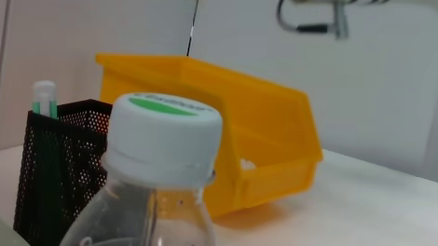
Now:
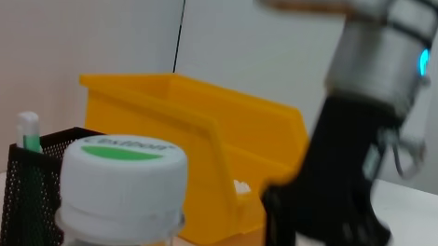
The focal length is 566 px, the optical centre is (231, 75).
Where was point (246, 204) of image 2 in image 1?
[251, 180]
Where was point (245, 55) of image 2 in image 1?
[257, 42]
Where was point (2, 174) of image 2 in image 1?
[19, 147]
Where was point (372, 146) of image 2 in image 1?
moved
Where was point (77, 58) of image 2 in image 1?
[94, 38]
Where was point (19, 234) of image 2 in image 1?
[35, 195]
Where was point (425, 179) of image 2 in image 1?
[436, 174]
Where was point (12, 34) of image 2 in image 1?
[32, 13]
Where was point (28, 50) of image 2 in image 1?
[47, 29]
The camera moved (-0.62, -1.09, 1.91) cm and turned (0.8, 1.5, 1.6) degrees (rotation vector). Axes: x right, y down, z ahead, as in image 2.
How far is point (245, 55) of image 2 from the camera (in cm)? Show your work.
In image 1: (257, 42)
Lens distortion: small
Corrected for the turn = (257, 42) rotated by (-0.8, -1.5, -1.6) degrees = (241, 49)
Disparity in y = 49 - 55 = -6 px, too small to triangulate
Estimated depth ≈ 94.5 cm
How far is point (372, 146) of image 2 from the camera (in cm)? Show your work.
In image 1: it moved, so can't triangulate
Estimated depth ≈ 35.7 cm
